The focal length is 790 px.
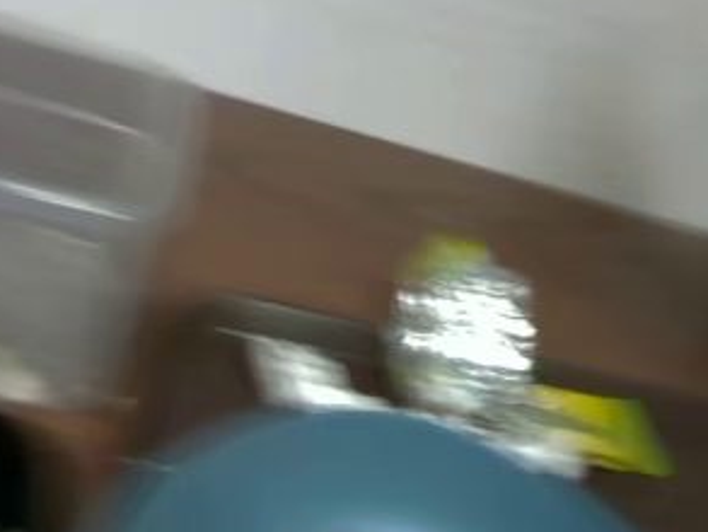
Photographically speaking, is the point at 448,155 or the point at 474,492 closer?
the point at 474,492

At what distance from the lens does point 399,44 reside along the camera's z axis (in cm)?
59.2

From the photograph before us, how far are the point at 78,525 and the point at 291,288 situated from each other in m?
0.19

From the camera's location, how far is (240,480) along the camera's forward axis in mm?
263

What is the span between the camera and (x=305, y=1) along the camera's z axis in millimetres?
567

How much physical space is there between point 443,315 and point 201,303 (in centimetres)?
11.5

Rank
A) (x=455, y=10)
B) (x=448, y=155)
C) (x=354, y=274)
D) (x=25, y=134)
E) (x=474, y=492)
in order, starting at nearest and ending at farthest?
(x=474, y=492)
(x=25, y=134)
(x=354, y=274)
(x=455, y=10)
(x=448, y=155)

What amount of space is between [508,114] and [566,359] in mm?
246

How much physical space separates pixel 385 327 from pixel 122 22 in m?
0.31

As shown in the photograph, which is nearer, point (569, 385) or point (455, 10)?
point (569, 385)

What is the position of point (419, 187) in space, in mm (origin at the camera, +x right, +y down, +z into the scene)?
(50, -59, 591)

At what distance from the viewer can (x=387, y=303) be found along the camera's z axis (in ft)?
1.47

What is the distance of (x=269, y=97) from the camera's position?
60.3 centimetres

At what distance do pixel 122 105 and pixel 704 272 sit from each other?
499 millimetres

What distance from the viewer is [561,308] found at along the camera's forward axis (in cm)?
51.2

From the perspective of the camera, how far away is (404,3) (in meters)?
0.58

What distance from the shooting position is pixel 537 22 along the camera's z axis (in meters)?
0.59

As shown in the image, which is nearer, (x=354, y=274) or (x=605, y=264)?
(x=354, y=274)

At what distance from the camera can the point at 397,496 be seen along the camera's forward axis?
29.0 centimetres

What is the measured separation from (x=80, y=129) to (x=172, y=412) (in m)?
0.13

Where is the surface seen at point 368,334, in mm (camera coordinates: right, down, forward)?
(8, 34, 391)

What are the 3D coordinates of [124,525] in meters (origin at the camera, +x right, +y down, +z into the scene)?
(-0.063, 0.072, 0.221)

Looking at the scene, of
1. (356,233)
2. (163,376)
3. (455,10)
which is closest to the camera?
(163,376)
